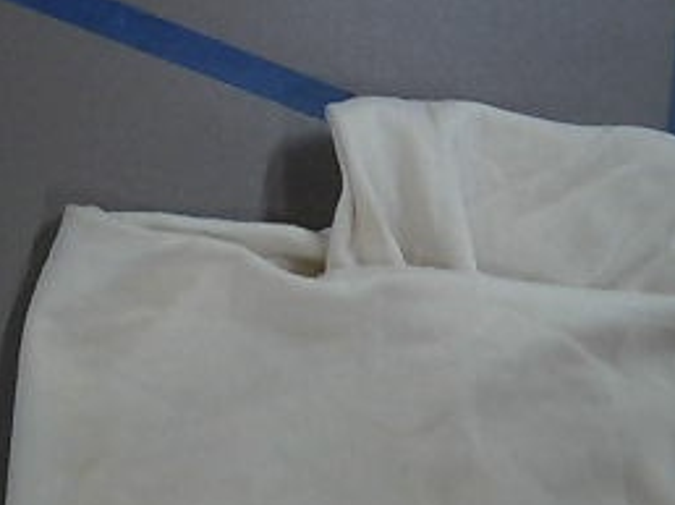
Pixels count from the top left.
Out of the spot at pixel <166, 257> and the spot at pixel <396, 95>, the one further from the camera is the spot at pixel <396, 95>.
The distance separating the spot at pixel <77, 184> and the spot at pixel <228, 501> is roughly 81 millimetres.
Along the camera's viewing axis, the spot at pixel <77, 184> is 281 millimetres out.
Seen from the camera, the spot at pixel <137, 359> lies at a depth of 271 millimetres.
